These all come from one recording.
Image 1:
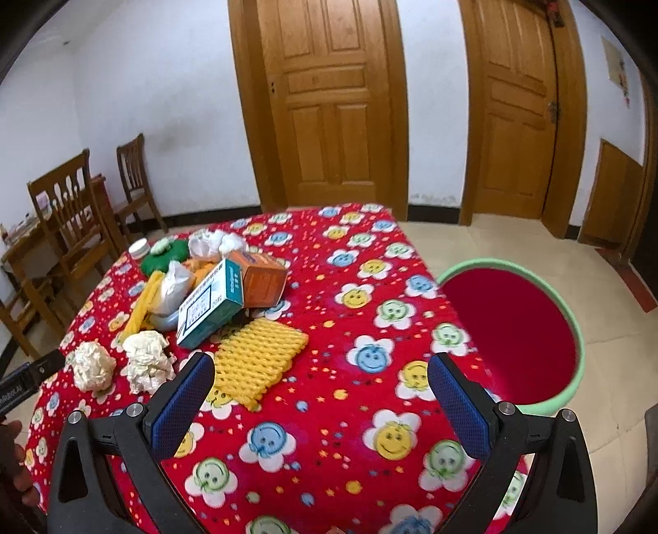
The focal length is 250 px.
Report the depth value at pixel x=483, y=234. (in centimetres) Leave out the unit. 136.9
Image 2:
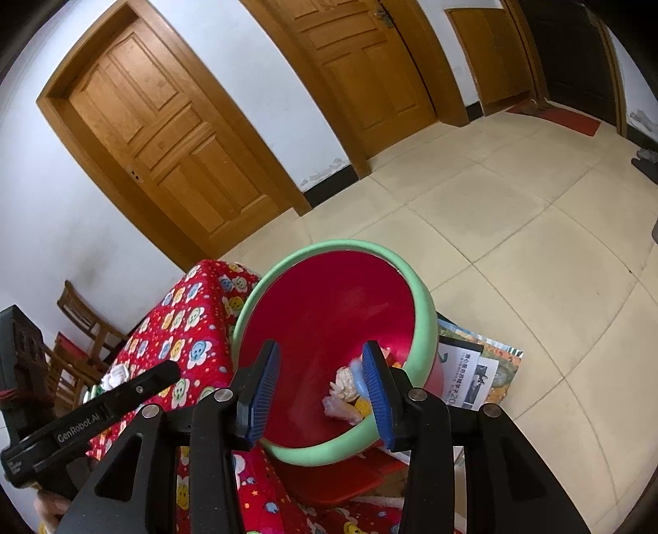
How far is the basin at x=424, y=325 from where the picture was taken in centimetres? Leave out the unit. 17.9
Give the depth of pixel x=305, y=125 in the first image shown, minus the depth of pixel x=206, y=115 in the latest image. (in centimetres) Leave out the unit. 27.6
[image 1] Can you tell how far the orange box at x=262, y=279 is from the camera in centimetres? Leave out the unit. 23.8
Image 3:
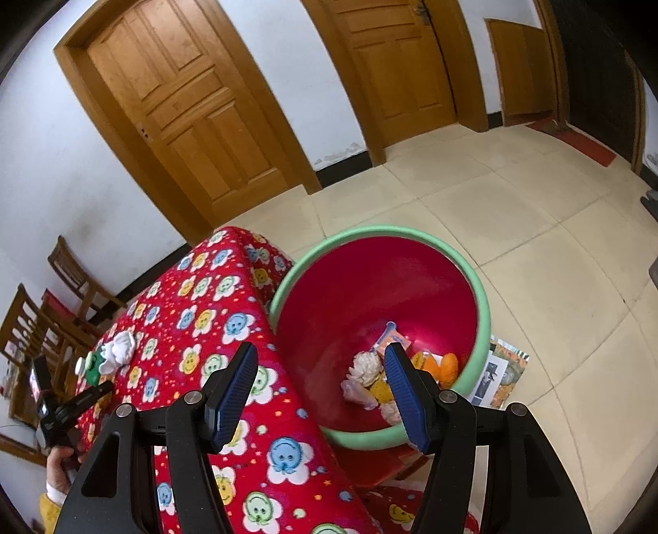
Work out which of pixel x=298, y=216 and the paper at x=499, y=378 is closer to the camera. paper at x=499, y=378
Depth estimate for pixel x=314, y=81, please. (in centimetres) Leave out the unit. 103.0
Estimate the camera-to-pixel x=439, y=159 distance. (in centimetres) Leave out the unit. 126.9
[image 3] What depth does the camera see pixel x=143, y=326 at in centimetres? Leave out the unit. 34.3
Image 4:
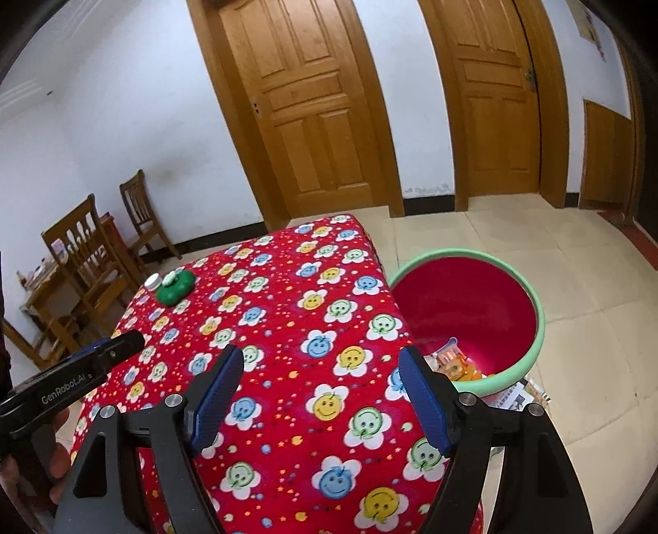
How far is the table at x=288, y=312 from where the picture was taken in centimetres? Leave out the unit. 32.5
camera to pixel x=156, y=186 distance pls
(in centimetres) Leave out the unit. 168.9
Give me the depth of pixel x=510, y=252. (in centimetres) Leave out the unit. 106.4
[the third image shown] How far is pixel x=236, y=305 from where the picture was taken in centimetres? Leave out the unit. 27.3
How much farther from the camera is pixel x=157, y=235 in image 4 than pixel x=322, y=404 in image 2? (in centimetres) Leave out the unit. 160.2
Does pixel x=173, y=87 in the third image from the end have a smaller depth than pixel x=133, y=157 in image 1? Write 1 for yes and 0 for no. 1
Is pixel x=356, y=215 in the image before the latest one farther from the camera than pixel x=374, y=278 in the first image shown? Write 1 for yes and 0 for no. 1
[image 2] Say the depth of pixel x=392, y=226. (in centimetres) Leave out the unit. 109.7
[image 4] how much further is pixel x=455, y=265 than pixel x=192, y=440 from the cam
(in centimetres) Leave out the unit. 31.8
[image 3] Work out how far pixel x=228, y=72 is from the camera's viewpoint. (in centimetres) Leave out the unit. 101.9
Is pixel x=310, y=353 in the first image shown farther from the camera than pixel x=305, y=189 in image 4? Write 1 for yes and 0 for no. 0
